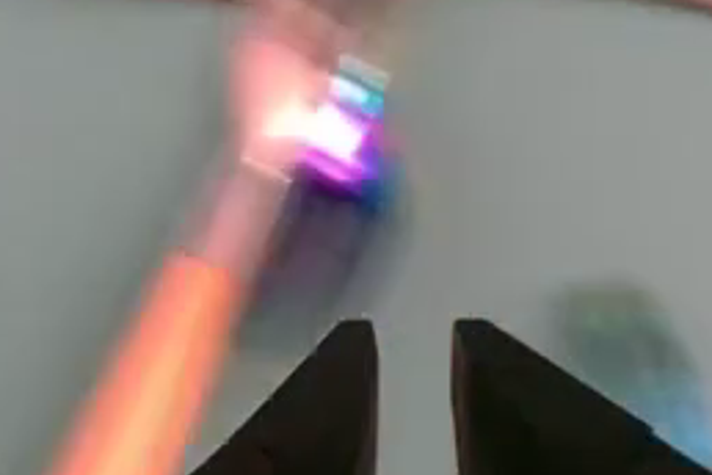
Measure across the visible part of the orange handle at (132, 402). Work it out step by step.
Physical size: about 2.1 cm
Edges: (98, 385), (191, 433)
Size in the image = sqrt((191 - 98)^2 + (433 - 385)^2) = 105 px
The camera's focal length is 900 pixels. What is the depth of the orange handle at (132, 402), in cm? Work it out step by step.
Distance from the camera = focal length * physical size / size in the image = 900 * 2.1 / 105 = 18.0 cm
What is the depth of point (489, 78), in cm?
20.0
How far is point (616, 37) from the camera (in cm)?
20.9
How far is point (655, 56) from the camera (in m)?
0.21
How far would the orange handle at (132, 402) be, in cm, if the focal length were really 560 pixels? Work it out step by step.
Distance from the camera = focal length * physical size / size in the image = 560 * 2.1 / 105 = 11.2 cm
